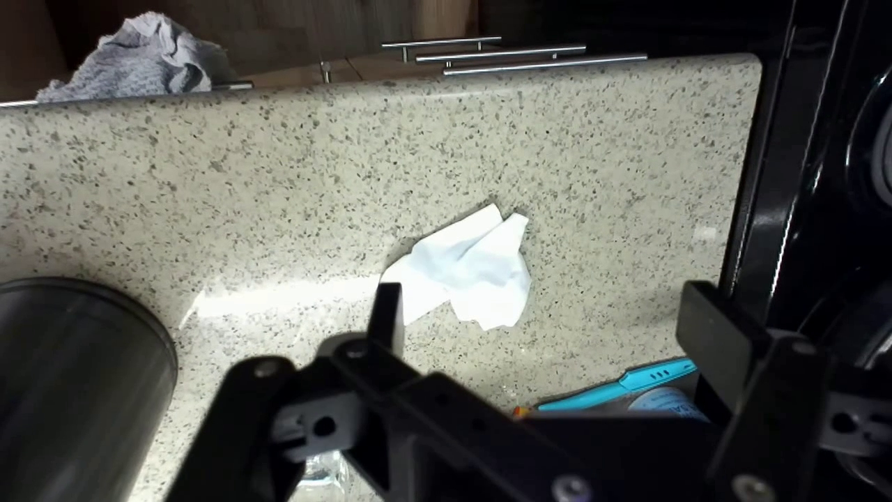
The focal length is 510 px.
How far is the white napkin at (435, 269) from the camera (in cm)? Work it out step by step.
True size ≈ 12.1 cm
Opposite edges: (386, 271), (526, 266)
Size in the image = √((526 − 386)² + (271 − 266)²) = 140 px
Depth = focal length × true size ÷ size in the image = 510 × 12.1 ÷ 140 = 44.1 cm
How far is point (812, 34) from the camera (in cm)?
39.2
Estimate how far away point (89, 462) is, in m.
0.29
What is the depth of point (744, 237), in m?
0.48
